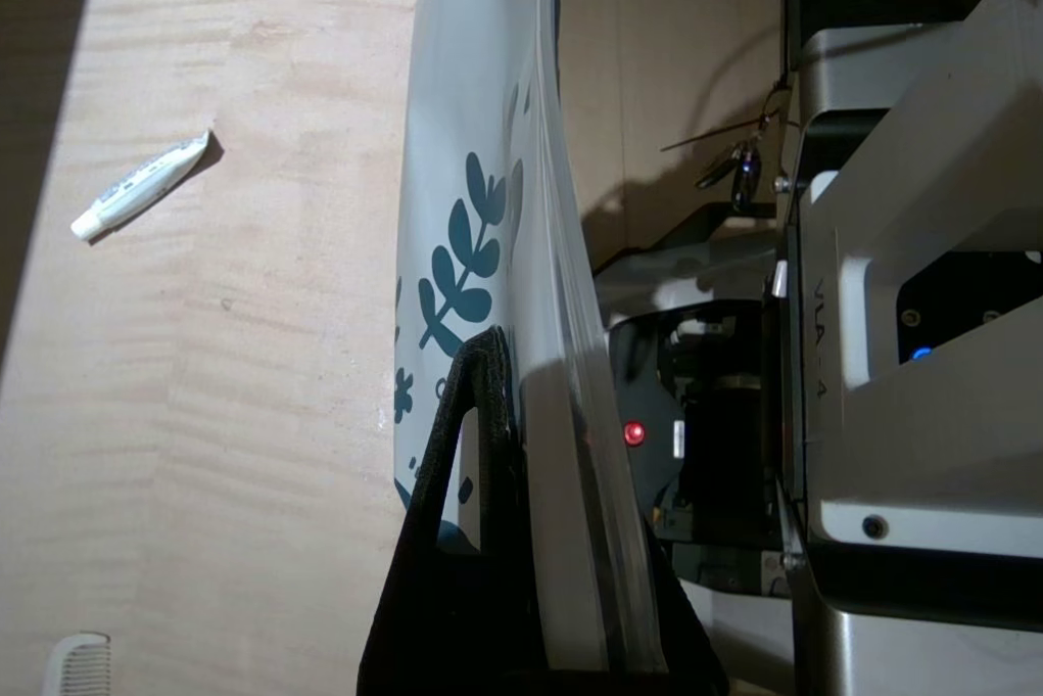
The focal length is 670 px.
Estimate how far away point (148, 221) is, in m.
0.290
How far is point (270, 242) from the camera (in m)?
0.281
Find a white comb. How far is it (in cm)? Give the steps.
Location: (78, 673)
Endpoints: (45, 672), (111, 675)
Apparent size = sqrt((111 - 45)^2 + (675 - 672)^2) = 66 px
Physical size ≈ 2.6 cm
Distance = focal length * physical size / apparent size = 670 * 2.6 / 66 = 26.4 cm
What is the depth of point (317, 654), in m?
0.245
